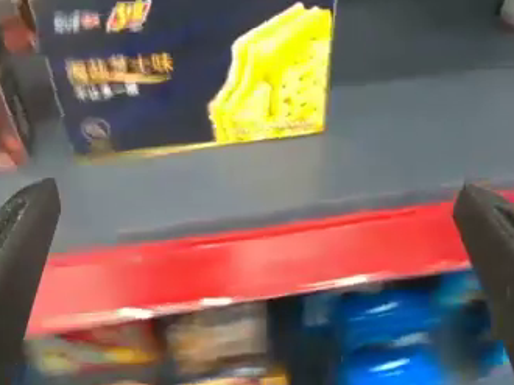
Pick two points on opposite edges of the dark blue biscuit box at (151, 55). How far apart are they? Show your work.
Real span: about 15.5 cm
Edge pixels: (50, 65), (330, 40)
Span in the image = sqrt((330 - 50)^2 + (65 - 40)^2) = 281 px
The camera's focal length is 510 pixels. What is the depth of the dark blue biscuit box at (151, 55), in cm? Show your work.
Distance = focal length * real span / span in the image = 510 * 15.5 / 281 = 28.1 cm
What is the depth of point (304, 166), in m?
0.31
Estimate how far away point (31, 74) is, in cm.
38.8
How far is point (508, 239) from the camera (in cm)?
10.0
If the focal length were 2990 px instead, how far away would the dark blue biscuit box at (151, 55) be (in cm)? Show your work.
Distance = focal length * real span / span in the image = 2990 * 15.5 / 281 = 164.9 cm
